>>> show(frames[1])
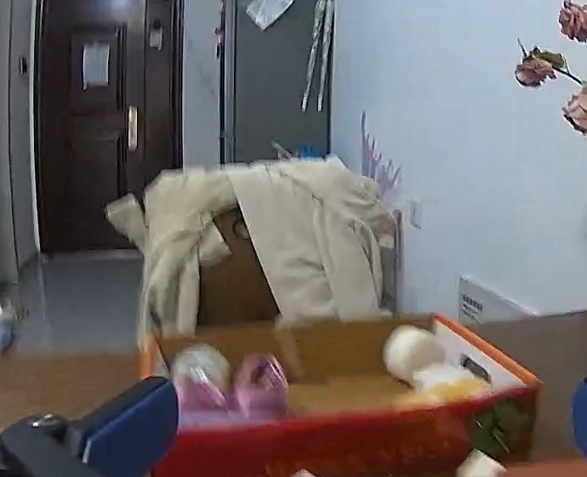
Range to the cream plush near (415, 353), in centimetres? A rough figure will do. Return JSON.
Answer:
{"value_cm": 65}
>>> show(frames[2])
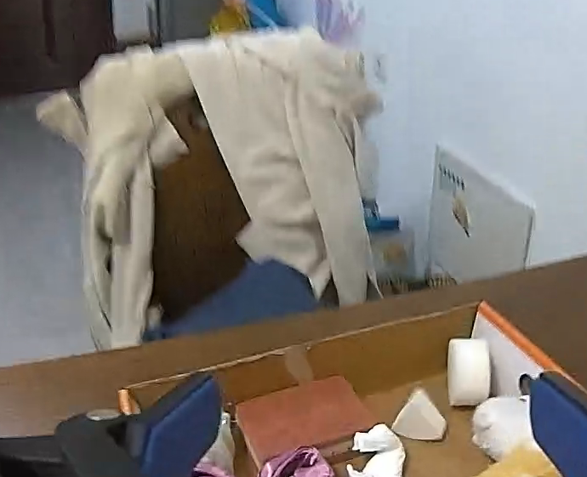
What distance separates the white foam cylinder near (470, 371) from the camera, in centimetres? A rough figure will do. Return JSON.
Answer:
{"value_cm": 50}
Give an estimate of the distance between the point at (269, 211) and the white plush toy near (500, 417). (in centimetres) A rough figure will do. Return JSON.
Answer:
{"value_cm": 71}
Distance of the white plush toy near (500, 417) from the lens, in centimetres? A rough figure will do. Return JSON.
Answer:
{"value_cm": 45}
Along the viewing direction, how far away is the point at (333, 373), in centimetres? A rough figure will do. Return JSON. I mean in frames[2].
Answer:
{"value_cm": 53}
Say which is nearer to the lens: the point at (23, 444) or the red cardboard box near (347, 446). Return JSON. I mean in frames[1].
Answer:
{"value": "point at (23, 444)"}
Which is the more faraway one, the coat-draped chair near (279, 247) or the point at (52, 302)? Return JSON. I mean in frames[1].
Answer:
{"value": "point at (52, 302)"}
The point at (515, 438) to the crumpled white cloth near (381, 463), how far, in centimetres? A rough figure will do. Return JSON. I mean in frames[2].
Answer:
{"value_cm": 10}
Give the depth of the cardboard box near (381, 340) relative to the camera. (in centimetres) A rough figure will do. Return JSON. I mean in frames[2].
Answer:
{"value_cm": 53}
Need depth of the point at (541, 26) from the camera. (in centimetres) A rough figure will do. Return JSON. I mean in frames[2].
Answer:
{"value_cm": 112}
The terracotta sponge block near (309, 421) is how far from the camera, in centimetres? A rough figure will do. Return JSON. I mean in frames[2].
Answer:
{"value_cm": 48}
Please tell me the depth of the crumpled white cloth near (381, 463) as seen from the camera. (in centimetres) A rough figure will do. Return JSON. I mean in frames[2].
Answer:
{"value_cm": 45}
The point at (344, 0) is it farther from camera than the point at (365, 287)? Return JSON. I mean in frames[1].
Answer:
{"value": true}
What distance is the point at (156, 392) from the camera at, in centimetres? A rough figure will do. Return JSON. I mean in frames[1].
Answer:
{"value_cm": 13}
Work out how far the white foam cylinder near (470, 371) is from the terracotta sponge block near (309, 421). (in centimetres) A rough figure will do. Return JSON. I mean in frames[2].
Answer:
{"value_cm": 14}
